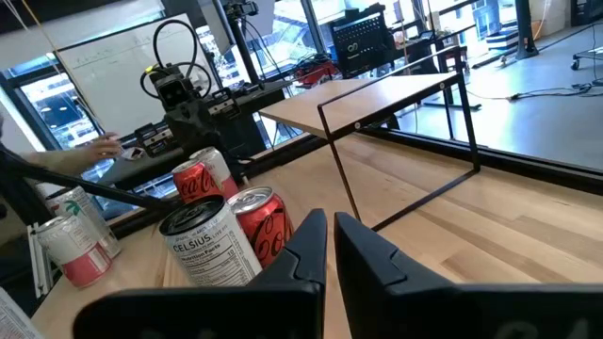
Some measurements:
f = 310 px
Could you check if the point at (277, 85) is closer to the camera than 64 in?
Yes.
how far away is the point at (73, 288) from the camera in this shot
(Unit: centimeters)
52.7 cm.
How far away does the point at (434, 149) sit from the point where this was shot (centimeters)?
Around 54.9 cm.
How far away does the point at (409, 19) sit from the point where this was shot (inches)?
That's 119.5 in.
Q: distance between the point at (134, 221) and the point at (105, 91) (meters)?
The distance is about 2.409 m.
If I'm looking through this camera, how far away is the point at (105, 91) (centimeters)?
That's 256.0 cm.
